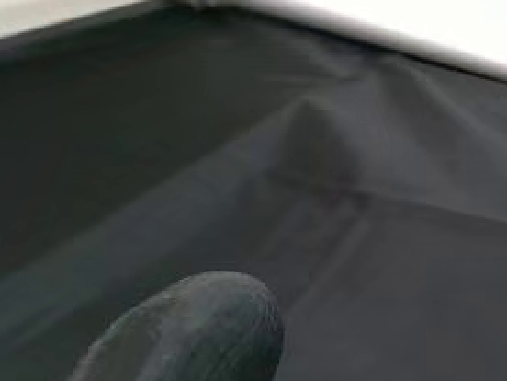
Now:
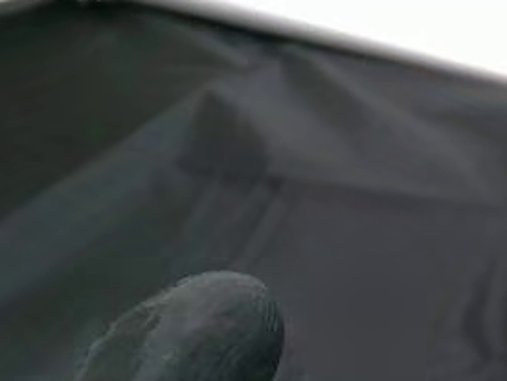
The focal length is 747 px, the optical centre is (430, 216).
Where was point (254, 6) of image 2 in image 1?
[360, 17]
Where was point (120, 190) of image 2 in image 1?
[209, 200]
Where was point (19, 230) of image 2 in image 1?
[109, 236]
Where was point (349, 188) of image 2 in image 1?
[437, 211]
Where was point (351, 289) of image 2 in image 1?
[428, 320]
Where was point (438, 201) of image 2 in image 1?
out of view
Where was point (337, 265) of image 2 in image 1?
[415, 293]
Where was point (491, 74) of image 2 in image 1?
out of view
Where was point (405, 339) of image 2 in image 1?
[478, 379]
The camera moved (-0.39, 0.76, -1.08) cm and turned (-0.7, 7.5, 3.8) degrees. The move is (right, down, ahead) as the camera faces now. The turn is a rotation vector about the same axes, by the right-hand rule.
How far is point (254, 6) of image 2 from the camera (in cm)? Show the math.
Same point in image 1: (360, 17)
Lens distortion: small
Without the rotation = (360, 17) rotated by (0.7, -7.5, -3.8) degrees = (245, 11)
Disparity in x = 245 - 254 = -9 px, too small to triangulate
Depth ≈ 56.3 cm
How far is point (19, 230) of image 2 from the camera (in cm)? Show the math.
Same point in image 1: (109, 236)
Lens distortion: small
Without the rotation = (109, 236) rotated by (0.7, -7.5, -3.8) degrees = (-12, 254)
Disparity in x = -12 - 19 = -31 px
Pixels from centre = -12 - 430 = -442 px
Depth = (focal length * move right - pixels from centre * move ahead) / disparity = (747 * (-0.39) - (-442) * (-1.08)) / (-31) = (-291.33 - 477.36) / (-31) = -768.69 / (-31) = 24.8 cm
